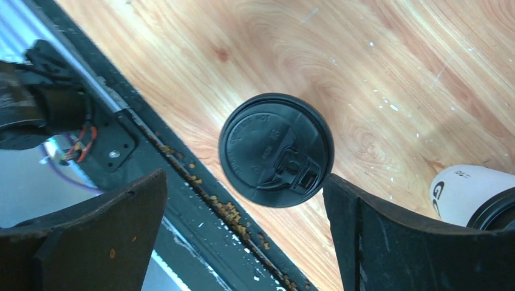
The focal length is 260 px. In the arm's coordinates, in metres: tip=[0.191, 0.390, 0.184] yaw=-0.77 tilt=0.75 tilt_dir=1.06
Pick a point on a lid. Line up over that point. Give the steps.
Lid: pixel (276, 145)
Where the gripper would land: (261, 158)
Error right in the picture ≈ 0.011 m
Error up in the picture ≈ 0.010 m
Picture right, in the arm's axes = (cos(yaw), sin(yaw)) = (cos(-0.77), sin(-0.77)) = (0.718, -0.696)
Picture up, in the arm's axes = (-sin(yaw), cos(yaw)) = (0.696, 0.718)
Move = error right × picture right + error up × picture up = 0.011 × (0.718, -0.696) + 0.010 × (0.696, 0.718) = (0.015, 0.000) m
Goal = tip + move = (0.191, 0.390) + (0.015, 0.000) = (0.206, 0.390) m
Length of the move = √(0.015² + 0.000²) = 0.015 m
Lined up before the move (within 0.02 m)? 0.015 < 0.02, so yes
